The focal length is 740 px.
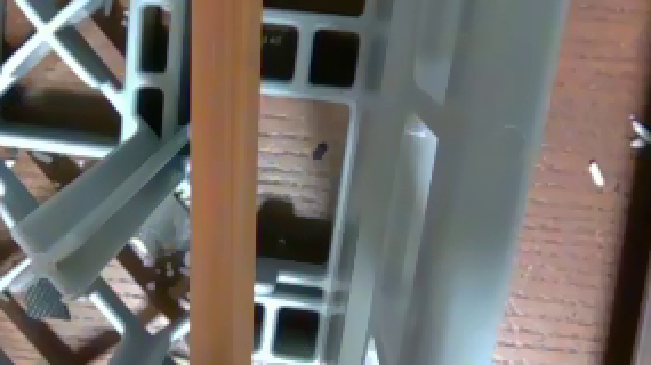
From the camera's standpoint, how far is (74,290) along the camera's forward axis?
99 mm

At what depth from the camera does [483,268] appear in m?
0.091

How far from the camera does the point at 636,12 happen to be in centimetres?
18.0

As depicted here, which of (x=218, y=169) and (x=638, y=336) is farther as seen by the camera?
(x=638, y=336)

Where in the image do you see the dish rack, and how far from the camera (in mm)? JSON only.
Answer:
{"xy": [485, 119], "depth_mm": 88}

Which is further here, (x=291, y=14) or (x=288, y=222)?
(x=288, y=222)

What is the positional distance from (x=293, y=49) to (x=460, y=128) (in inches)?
3.44

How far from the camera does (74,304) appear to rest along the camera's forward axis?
196 millimetres

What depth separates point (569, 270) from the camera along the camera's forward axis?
19.5cm

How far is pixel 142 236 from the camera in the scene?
18.8 centimetres

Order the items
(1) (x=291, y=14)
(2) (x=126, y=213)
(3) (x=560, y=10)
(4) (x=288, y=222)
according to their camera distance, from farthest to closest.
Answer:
(4) (x=288, y=222), (1) (x=291, y=14), (2) (x=126, y=213), (3) (x=560, y=10)

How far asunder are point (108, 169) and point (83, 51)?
1.83 inches

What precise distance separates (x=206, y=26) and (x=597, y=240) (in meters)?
0.140

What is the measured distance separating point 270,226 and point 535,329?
7.3 centimetres

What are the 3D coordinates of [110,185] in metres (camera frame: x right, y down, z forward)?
(-0.038, 0.001, 0.126)

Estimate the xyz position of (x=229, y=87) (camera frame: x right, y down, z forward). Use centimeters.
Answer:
(-1.1, -1.1, 8.3)

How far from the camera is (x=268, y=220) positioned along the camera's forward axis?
0.617 ft

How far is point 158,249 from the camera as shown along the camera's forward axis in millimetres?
189
